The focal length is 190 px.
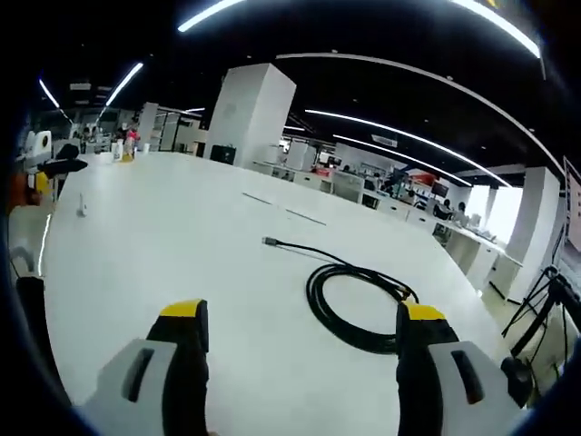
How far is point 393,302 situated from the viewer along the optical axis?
283mm

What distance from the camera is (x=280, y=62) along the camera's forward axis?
7.872 feet

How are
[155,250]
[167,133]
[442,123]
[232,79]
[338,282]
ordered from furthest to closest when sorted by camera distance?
1. [167,133]
2. [232,79]
3. [442,123]
4. [338,282]
5. [155,250]

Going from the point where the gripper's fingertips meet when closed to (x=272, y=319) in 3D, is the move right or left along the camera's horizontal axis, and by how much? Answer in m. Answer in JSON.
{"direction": "left", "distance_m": 0.043}

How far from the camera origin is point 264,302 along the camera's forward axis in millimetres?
210

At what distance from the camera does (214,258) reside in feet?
0.88

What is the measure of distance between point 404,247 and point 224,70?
4.14m

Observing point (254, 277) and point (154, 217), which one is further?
point (154, 217)

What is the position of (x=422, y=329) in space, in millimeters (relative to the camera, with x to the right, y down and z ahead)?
(60, 53, 70)

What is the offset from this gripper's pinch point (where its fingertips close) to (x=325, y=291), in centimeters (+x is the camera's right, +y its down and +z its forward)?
(2.4, 4.9, 14.4)

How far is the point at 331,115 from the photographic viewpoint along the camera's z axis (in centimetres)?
403.0

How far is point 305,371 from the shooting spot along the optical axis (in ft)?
0.42

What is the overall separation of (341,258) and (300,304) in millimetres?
221

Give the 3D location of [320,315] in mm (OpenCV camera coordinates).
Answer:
(23, 113, 210)

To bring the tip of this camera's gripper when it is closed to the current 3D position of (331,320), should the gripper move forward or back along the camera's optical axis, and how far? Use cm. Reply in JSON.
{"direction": "forward", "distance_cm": 7.7}

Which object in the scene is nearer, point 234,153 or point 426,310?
point 426,310

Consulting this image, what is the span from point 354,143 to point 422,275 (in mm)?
5270

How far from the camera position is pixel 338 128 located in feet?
15.47

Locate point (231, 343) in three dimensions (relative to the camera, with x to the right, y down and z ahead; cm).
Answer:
(-6.2, 10.9, 13.7)

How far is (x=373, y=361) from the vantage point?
0.15 metres

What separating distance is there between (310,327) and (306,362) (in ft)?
0.17

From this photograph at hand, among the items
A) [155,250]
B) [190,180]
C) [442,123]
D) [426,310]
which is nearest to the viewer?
[426,310]

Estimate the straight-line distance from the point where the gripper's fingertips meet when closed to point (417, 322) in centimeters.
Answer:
7.1

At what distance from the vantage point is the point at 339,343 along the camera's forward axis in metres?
0.17

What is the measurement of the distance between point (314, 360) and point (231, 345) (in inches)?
3.06

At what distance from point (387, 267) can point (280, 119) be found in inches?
151.04

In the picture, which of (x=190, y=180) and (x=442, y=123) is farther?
(x=442, y=123)
